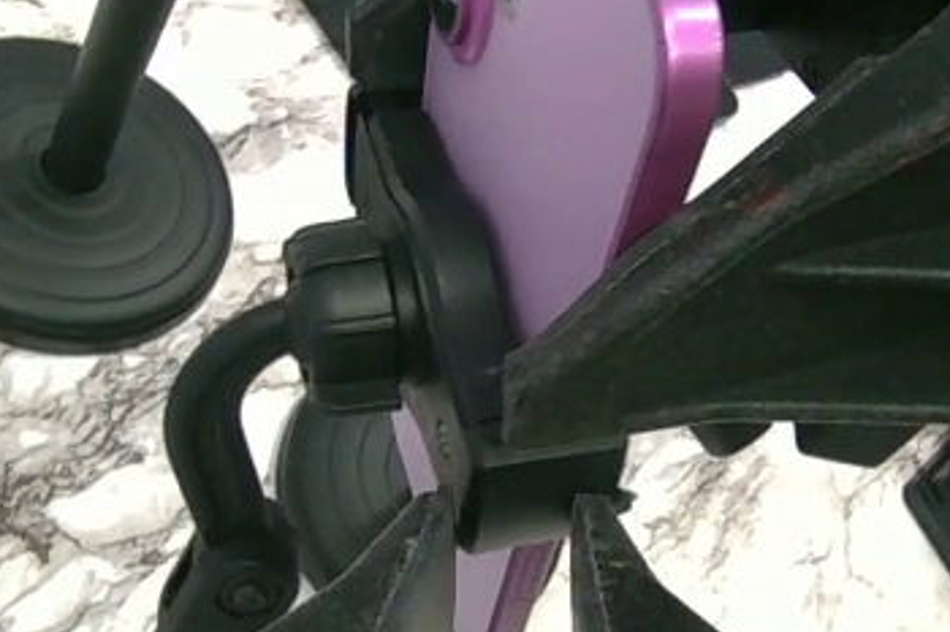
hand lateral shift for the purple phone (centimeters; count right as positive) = +0.9
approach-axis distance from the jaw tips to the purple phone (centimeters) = 2.4
